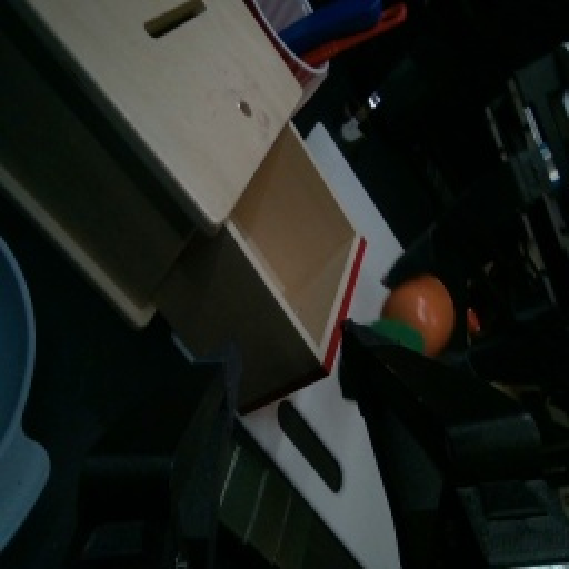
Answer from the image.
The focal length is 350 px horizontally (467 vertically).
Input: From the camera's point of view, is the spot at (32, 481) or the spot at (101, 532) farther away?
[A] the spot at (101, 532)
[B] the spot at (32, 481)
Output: B
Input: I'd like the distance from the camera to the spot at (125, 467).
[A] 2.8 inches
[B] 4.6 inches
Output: A
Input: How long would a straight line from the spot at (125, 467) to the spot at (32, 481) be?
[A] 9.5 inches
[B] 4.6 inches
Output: B
